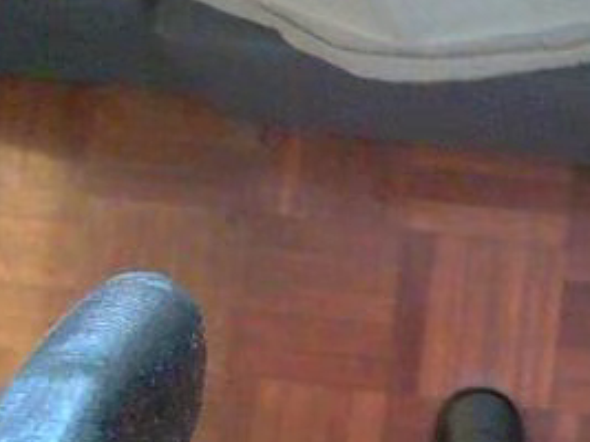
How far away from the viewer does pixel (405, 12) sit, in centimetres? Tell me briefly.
The camera is 39.4cm from pixel (405, 12).
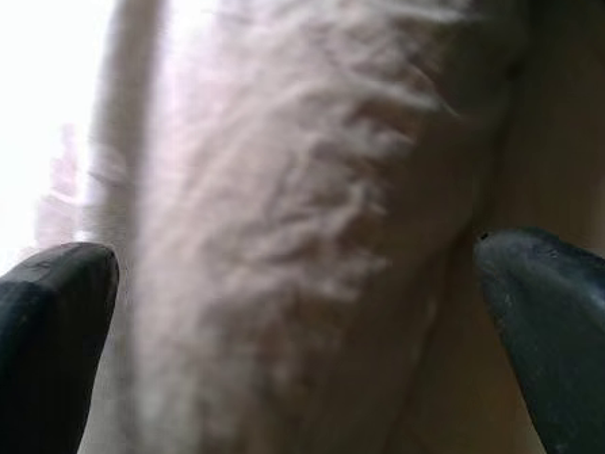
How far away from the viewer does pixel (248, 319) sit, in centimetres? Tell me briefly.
The camera is 19.5cm from pixel (248, 319).
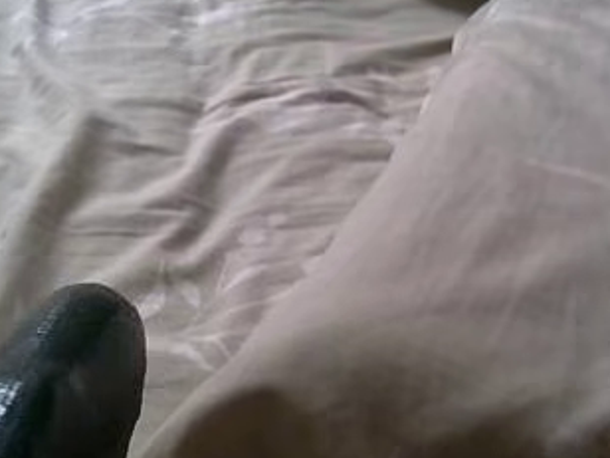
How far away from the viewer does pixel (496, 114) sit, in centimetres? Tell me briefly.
The camera is 37.0cm from pixel (496, 114).
